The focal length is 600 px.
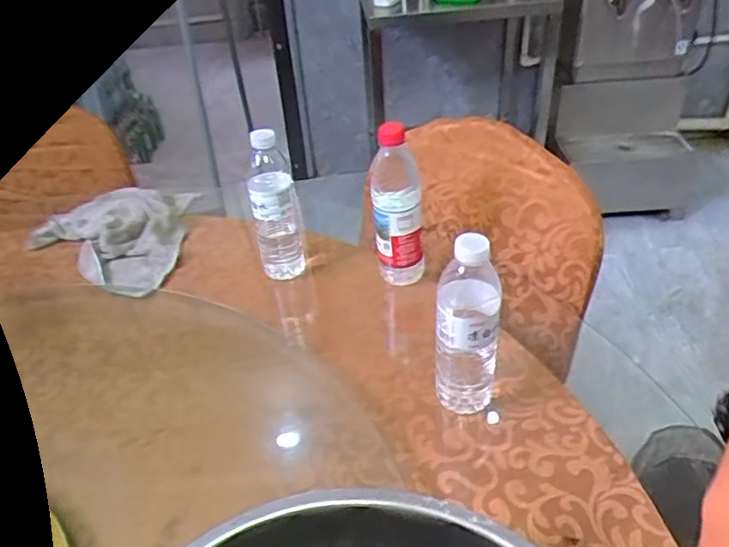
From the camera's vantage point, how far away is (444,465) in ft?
2.026

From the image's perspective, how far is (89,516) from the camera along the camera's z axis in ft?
1.970

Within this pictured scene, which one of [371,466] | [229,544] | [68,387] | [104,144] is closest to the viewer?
[229,544]

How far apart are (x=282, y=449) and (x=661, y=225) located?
183.7 centimetres

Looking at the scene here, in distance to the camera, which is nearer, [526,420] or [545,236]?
[526,420]

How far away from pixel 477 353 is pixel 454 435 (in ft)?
0.332

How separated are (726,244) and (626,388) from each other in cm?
64.5

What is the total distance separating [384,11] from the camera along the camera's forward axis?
1.726m

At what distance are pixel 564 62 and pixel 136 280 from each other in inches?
58.07

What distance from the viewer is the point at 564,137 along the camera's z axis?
1941 millimetres

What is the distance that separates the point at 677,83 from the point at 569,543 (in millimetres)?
1882

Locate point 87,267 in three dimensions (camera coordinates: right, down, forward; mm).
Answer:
(-428, -10, 924)

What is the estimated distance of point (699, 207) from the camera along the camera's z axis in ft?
6.993

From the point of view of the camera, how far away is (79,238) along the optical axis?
0.995 metres

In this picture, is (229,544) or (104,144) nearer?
(229,544)

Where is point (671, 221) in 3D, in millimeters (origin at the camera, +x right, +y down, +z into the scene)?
(1062, -179, 2067)

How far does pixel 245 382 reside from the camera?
27.62 inches

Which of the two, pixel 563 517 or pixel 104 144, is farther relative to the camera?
pixel 104 144

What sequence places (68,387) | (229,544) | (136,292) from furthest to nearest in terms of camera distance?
(136,292) > (68,387) > (229,544)

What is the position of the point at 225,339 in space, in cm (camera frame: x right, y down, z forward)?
(-17.6, 8.5, 76.1)

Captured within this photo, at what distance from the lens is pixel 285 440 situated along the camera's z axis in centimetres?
63.7

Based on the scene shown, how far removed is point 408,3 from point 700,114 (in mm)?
1400

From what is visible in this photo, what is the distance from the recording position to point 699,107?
7.768ft
